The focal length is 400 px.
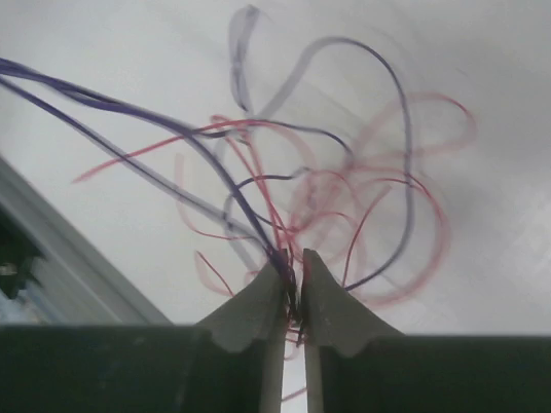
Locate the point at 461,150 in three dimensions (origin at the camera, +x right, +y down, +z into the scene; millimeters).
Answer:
(109, -33, 229)

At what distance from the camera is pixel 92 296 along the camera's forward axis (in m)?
0.379

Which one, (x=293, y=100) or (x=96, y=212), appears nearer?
(x=293, y=100)

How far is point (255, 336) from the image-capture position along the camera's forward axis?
0.243 feet

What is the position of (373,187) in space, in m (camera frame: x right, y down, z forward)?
(0.063, -0.013, 0.254)

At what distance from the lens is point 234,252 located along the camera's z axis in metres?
0.304

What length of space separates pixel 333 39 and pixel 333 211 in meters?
0.111

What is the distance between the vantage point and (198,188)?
0.314 m

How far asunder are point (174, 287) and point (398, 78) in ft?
0.763

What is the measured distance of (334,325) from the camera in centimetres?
8.0

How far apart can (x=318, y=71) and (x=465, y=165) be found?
0.111 metres

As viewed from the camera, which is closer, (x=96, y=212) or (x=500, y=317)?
(x=500, y=317)

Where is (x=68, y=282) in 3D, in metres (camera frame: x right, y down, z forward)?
(-0.197, 0.072, 0.392)

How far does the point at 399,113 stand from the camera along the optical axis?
24.3cm

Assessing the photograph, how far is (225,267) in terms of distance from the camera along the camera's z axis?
0.309 m

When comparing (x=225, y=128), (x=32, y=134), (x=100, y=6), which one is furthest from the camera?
(x=32, y=134)

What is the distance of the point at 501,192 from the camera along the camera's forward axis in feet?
0.726

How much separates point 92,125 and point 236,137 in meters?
0.148

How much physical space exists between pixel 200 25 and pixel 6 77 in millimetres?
231

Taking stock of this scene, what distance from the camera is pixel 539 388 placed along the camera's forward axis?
30 mm

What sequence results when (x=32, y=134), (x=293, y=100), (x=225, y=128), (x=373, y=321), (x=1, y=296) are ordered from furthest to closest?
(x=1, y=296), (x=32, y=134), (x=225, y=128), (x=293, y=100), (x=373, y=321)

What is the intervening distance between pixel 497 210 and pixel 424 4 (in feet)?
0.418
